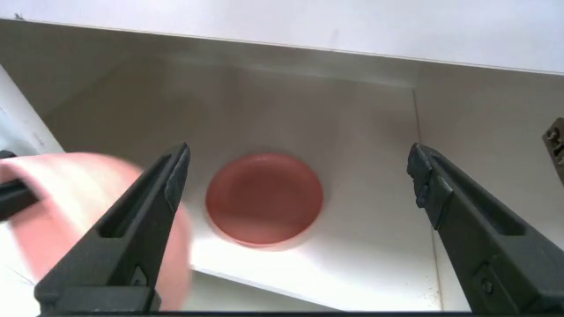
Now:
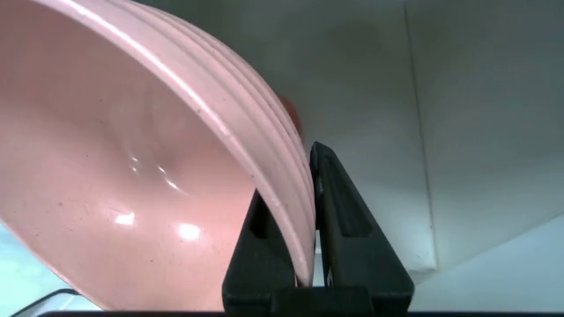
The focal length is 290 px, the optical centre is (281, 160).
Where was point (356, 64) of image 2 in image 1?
[375, 142]
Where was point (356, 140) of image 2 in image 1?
[374, 207]
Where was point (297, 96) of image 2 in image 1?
[325, 166]
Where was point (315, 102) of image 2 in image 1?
[340, 172]
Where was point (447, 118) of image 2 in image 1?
hidden
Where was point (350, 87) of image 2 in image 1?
[370, 161]
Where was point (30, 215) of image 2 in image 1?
hidden
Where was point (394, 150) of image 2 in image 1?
[407, 218]
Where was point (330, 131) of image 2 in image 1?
[352, 198]
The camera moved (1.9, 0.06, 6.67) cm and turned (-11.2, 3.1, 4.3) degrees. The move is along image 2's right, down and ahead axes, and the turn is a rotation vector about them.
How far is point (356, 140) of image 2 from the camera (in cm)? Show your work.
Same point in image 1: (374, 207)
Lens distortion: small
With the camera's turn undone = (374, 207) rotated by (11.2, -3.1, -4.3) degrees = (357, 143)
Disparity in y = 143 − 140 = 3 px, too small to triangulate
Depth by eye ≈ 33.2 cm
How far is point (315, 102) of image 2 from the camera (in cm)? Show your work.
Same point in image 1: (340, 172)
Lens distortion: small
With the camera's turn undone = (340, 172) rotated by (11.2, -3.1, -4.3) degrees = (323, 111)
Disparity in y = 111 − 102 = 9 px, too small to triangulate
Depth by eye ≈ 36.4 cm
